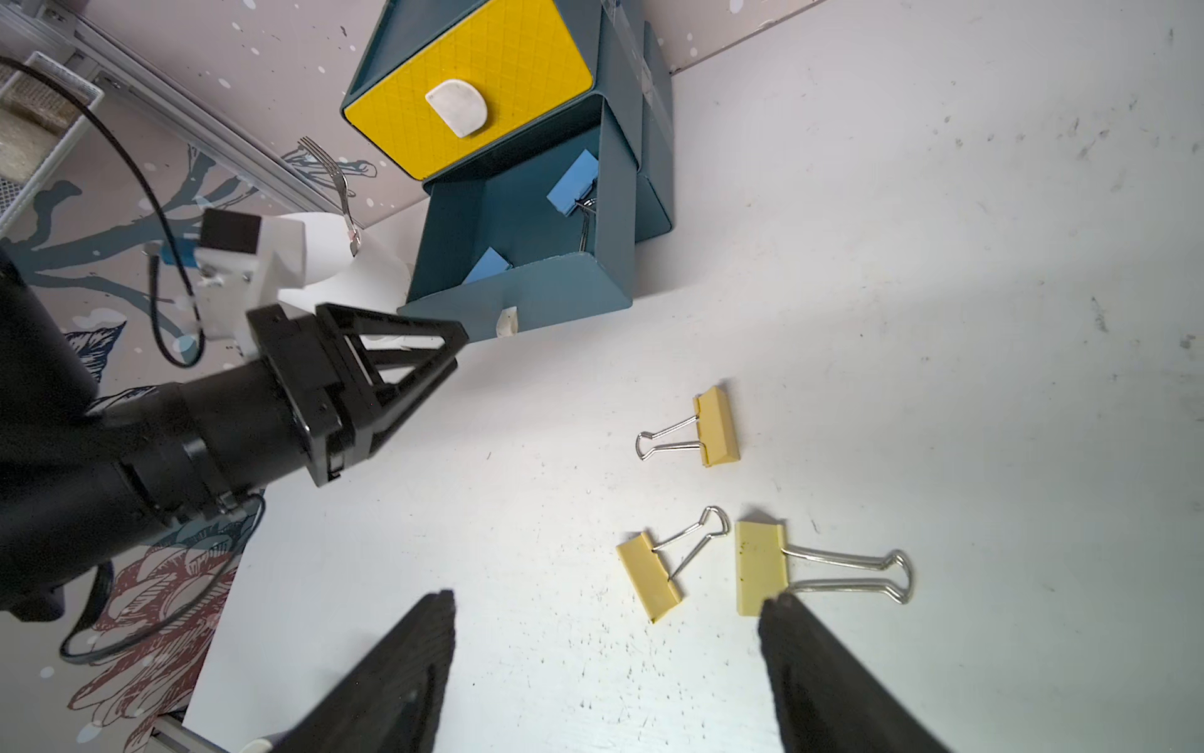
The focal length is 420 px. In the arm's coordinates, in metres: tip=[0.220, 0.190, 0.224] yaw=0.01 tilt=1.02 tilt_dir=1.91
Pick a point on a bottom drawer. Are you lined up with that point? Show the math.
Bottom drawer: pixel (566, 283)
Spot straight below the gripper: (769, 610)
Error right in the image ≈ -0.082 m
Error up in the image ≈ 0.184 m
Image right, in the arm's axes = (cos(yaw), sin(yaw)) = (cos(0.01), sin(0.01)) = (1.000, 0.010)
Image up, in the arm's axes = (-sin(yaw), cos(yaw)) = (-0.010, 1.000)
Move = error right * image right + error up * image up = -0.082 * (1.000, 0.010) + 0.184 * (-0.010, 1.000) = (-0.084, 0.183) m
Goal = tip + move = (0.220, 0.190) + (-0.084, 0.183) = (0.136, 0.373) m
Distance to move = sqrt((-0.084)^2 + 0.183^2) = 0.201 m
Lined up (within 0.02 m)? 0.201 >= 0.02, so no
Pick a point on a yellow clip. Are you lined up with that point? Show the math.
Yellow clip: pixel (712, 409)
Spot straight below the gripper: (769, 610)
Error right in the image ≈ -0.018 m
Error up in the image ≈ 0.125 m
Image right, in the arm's axes = (cos(yaw), sin(yaw)) = (cos(0.01), sin(0.01)) = (1.000, 0.010)
Image up, in the arm's axes = (-sin(yaw), cos(yaw)) = (-0.010, 1.000)
Move = error right * image right + error up * image up = -0.018 * (1.000, 0.010) + 0.125 * (-0.010, 1.000) = (-0.019, 0.125) m
Goal = tip + move = (0.220, 0.190) + (-0.019, 0.125) = (0.201, 0.315) m
Distance to move = sqrt((-0.019)^2 + 0.125^2) = 0.126 m
Lined up (within 0.02 m)? 0.126 >= 0.02, so no
